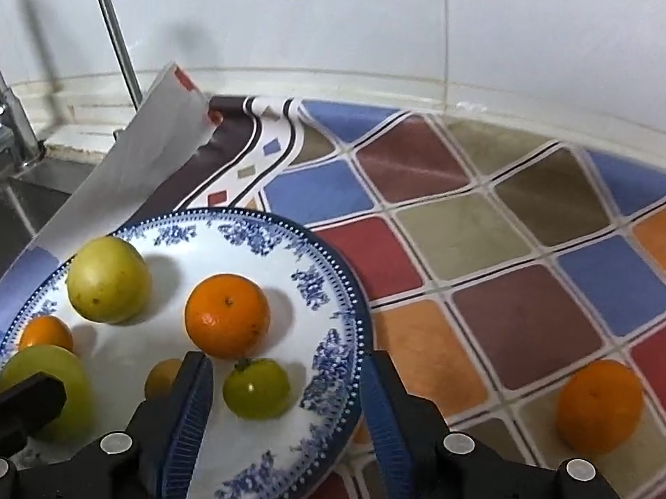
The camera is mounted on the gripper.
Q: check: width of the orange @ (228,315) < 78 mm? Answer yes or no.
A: yes
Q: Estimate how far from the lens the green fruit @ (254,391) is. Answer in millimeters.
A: ~172 mm
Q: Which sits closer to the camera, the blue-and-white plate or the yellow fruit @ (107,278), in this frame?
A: the blue-and-white plate
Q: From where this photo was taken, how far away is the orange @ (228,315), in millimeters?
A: ~193 mm
